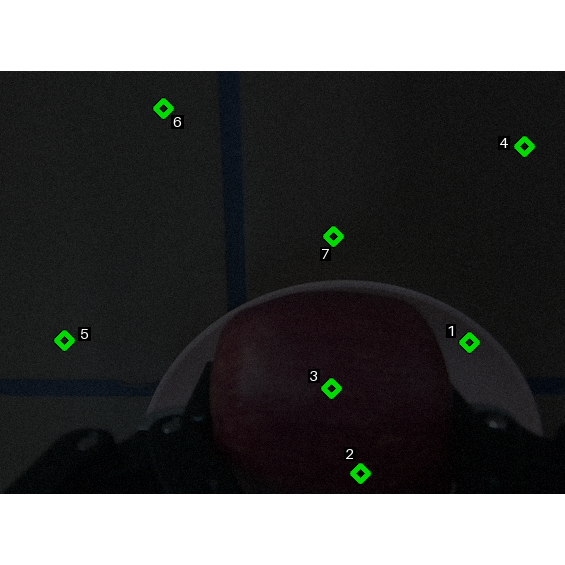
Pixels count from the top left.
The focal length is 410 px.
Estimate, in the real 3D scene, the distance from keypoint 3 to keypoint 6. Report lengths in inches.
6.1 inches
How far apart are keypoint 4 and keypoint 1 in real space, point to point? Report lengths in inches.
3.8 inches
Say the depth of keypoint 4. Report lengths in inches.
7.7 inches
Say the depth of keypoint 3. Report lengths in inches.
4.4 inches
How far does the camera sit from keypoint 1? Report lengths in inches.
7.5 inches
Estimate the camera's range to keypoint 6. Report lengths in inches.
7.6 inches
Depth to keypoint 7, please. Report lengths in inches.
8.1 inches
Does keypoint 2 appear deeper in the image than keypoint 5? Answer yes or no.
No
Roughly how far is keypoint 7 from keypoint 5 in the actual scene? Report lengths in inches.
5.9 inches
